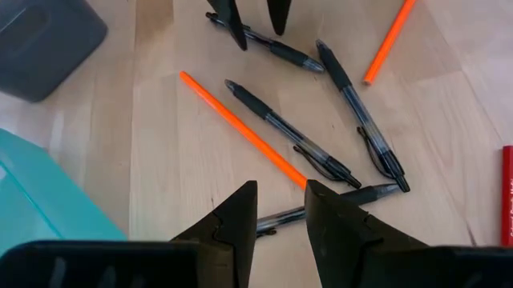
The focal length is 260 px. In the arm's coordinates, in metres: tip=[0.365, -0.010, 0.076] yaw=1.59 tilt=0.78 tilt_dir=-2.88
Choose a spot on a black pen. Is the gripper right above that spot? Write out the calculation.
Black pen: pixel (316, 155)
Where the gripper would land: (300, 218)
Offset right in the picture ≈ 0.015 m
Offset up in the picture ≈ 0.045 m
Picture right, in the arm's axes = (cos(yaw), sin(yaw)) = (cos(1.59), sin(1.59)) = (-0.019, 1.000)
Picture up, in the arm's axes = (-sin(yaw), cos(yaw)) = (-1.000, -0.019)
Move = offset right × picture right + offset up × picture up = 0.015 × (-0.019, 1.000) + 0.045 × (-1.000, -0.019) = (-0.045, 0.014) m
New position = tip + move = (0.365, -0.010) + (-0.045, 0.014) = (0.320, 0.004) m
Distance to move = √((-0.045)² + 0.014²) = 0.047 m
Lined up (within 0.02 m)? 0.047 ≥ 0.02, so no
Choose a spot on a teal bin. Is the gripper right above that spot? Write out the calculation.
Teal bin: pixel (49, 211)
Where the gripper would land: (300, 218)
Offset right in the picture ≈ -0.153 m
Offset up in the picture ≈ 0.001 m
Picture right, in the arm's axes = (cos(yaw), sin(yaw)) = (cos(1.59), sin(1.59)) = (-0.019, 1.000)
Picture up, in the arm's axes = (-sin(yaw), cos(yaw)) = (-1.000, -0.019)
Move = offset right × picture right + offset up × picture up = -0.153 × (-0.019, 1.000) + 0.001 × (-1.000, -0.019) = (0.002, -0.153) m
New position = tip + move = (0.365, -0.010) + (0.002, -0.153) = (0.367, -0.163) m
Distance to move = √(0.002² + (-0.153)²) = 0.153 m
Lined up (within 0.02 m)? 0.153 ≥ 0.02, so no
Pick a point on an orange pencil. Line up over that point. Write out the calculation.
Orange pencil: pixel (373, 68)
Where the gripper would land: (300, 218)
Offset right in the picture ≈ 0.065 m
Offset up in the picture ≈ 0.114 m
Picture right, in the arm's axes = (cos(yaw), sin(yaw)) = (cos(1.59), sin(1.59)) = (-0.019, 1.000)
Picture up, in the arm's axes = (-sin(yaw), cos(yaw)) = (-1.000, -0.019)
Move = offset right × picture right + offset up × picture up = 0.065 × (-0.019, 1.000) + 0.114 × (-1.000, -0.019) = (-0.115, 0.063) m
New position = tip + move = (0.365, -0.010) + (-0.115, 0.063) = (0.250, 0.053) m
Distance to move = √((-0.115)² + 0.063²) = 0.131 m
Already lined up (within 0.02 m)? 0.131 ≥ 0.02, so no
